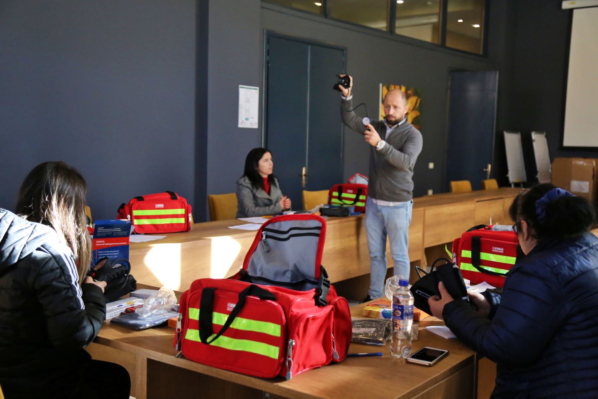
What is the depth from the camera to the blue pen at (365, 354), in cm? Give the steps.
Edge pixels: (346, 355), (383, 354)
True size parallel to the image plane ≈ 11.3 cm
Size in the image = √((383 − 346)² + (355 − 354)²) = 37 px
Focal length ≈ 570 px
Depth = focal length × true size / size in the image = 570 × 11.3 / 37 = 174.1 cm
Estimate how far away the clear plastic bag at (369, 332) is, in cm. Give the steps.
Edge pixels: (351, 331), (391, 332)
True size parallel to the image plane ≈ 13.5 cm
Size in the image = √((391 − 351)² + (332 − 331)²) = 40 px
Depth = focal length × true size / size in the image = 570 × 13.5 / 40 = 192.4 cm
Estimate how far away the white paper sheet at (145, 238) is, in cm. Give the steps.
Edge pixels: (129, 237), (165, 237)
True size parallel to the image plane ≈ 22.1 cm
Size in the image = 165 − 129 = 36 px
Depth = focal length × true size / size in the image = 570 × 22.1 / 36 = 349.9 cm
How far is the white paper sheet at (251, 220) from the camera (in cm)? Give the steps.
Edge pixels: (237, 218), (269, 218)
True size parallel to the image plane ≈ 25.1 cm
Size in the image = 269 − 237 = 32 px
Depth = focal length × true size / size in the image = 570 × 25.1 / 32 = 447.1 cm
